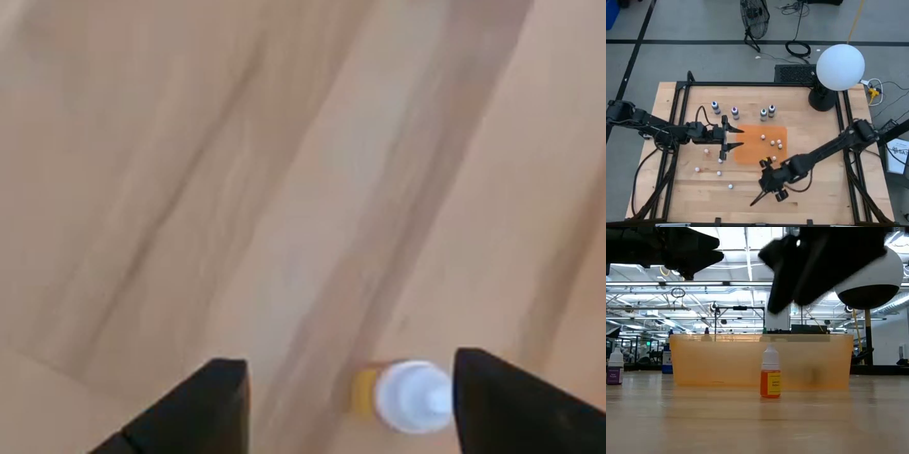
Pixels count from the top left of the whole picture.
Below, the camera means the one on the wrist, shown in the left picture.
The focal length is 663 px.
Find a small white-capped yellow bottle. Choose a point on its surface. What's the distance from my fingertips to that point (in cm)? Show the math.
Where the fingertips would meet: at (354, 372), depth ~ 10.9 cm
Small white-capped yellow bottle: at (405, 397), depth ~ 14.8 cm
Forward = object depth - fingertip depth = 14.8 - 10.9 = 3.9 cm
Right of the fingertips ~ 1.5 cm
Down from the fingertips ~ 1.3 cm
Straight-line distance = sqrt(forward**2 + right**2 + down**2) = sqrt(3.9**2 + 1.5**2 + 1.3**2) = 4.4 cm
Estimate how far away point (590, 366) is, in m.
0.195
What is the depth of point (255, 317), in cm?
18.7
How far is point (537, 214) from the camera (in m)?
0.202
